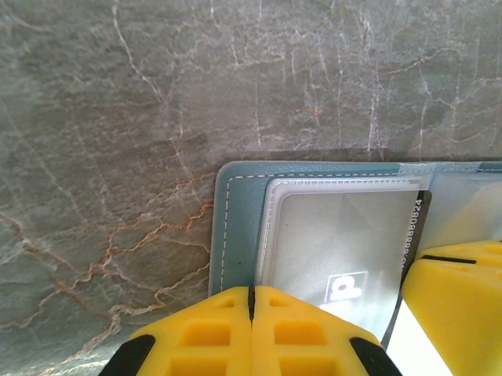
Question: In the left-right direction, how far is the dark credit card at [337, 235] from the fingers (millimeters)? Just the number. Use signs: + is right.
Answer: 26

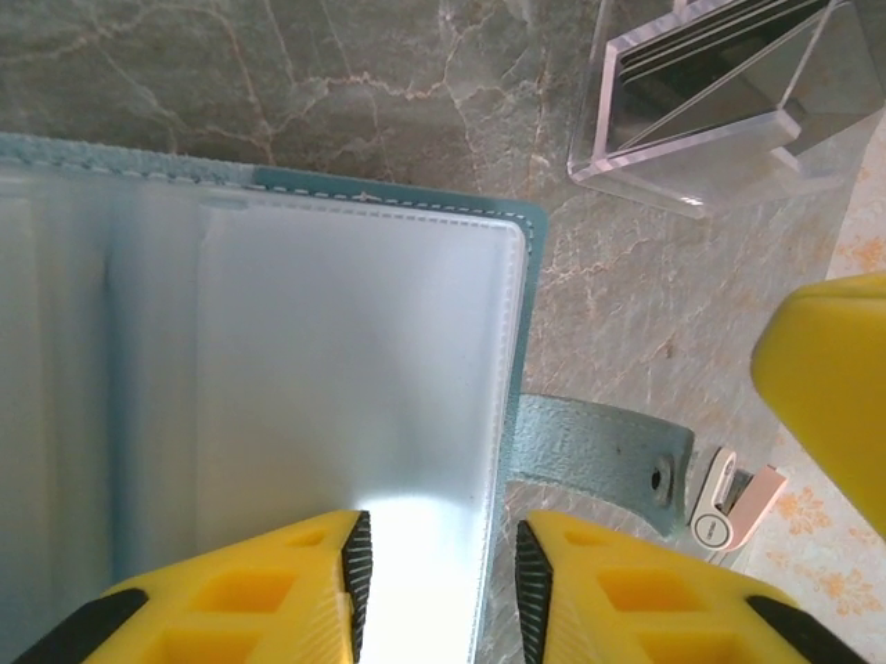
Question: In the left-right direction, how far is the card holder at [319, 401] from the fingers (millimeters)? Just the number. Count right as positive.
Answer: -19

